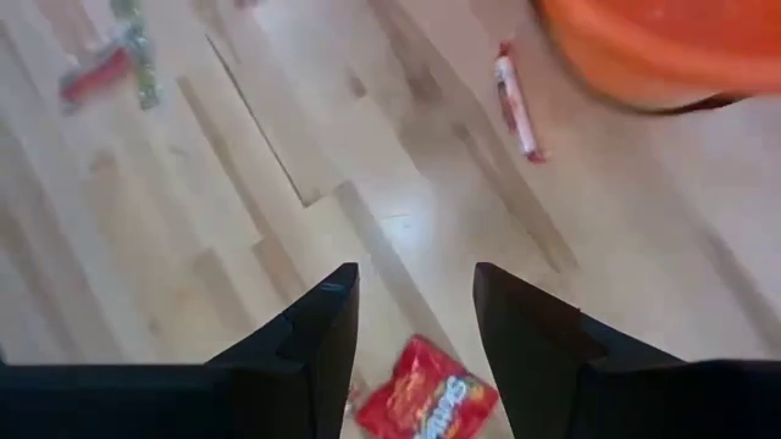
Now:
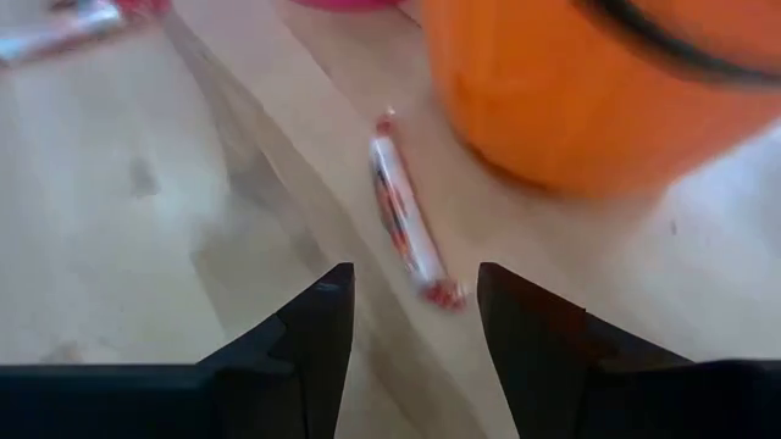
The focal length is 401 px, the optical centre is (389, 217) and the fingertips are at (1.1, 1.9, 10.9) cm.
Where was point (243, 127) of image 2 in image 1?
[410, 46]
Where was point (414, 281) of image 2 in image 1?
[520, 150]
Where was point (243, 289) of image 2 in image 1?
[427, 153]
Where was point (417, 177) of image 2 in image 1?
[526, 85]
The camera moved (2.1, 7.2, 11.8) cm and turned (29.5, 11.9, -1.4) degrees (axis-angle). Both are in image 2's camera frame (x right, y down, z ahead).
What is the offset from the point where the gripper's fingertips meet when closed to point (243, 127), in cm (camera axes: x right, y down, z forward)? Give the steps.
Match in image 1: (410, 46)
Lens distortion: small
With the camera's turn undone = (410, 46) rotated by (-29.5, -11.9, 1.4) degrees = (327, 262)
Disparity in y = 262 - 127 = 135 px
Pixels from centre = 262 - 217 = 45 px
Depth = (focal length * move down - pixels from centre * move ahead) / disparity = (401 * 7.2 - 45 * 11.8) / 135 = (2887.2 - 531) / 135 = 2356.2 / 135 = 17.5 cm
Right of the camera = (x - centre x) * depth / focal length = (243 - 389) * 17.5 / 401 = -6.4 cm
Down from the camera = (y - centre y) * depth / focal length = (127 - 217) * 17.5 / 401 = -3.9 cm
Offset = (right, down, depth) - fingertips = (-6.4, -3.9, 17.5) - (1.1, 1.9, 10.9) = (-7.5, -5.8, 6.6) cm
Between the fingers? no
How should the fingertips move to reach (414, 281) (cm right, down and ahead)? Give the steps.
Match in image 1: (520, 150)
Lens distortion: small
With the camera's turn undone = (520, 150) rotated by (-29.5, -11.9, 1.4) degrees = (434, 364)
Disparity in y = 364 - 281 = 83 px
Pixels from centre = 364 - 217 = 147 px
Depth = (focal length * move down - pixels from centre * move ahead) / disparity = (401 * 7.2 - 147 * 11.8) / 83 = (2887.2 - 1734.6) / 83 = 1152.6 / 83 = 13.9 cm
Right of the camera = (x - centre x) * depth / focal length = (414 - 389) * 13.9 / 401 = 0.9 cm
Down from the camera = (y - centre y) * depth / focal length = (281 - 217) * 13.9 / 401 = 2.2 cm
Offset = (right, down, depth) - fingertips = (0.9, 2.2, 13.9) - (1.1, 1.9, 10.9) = (-0.2, 0.3, 3.0) cm
Between the fingers? no
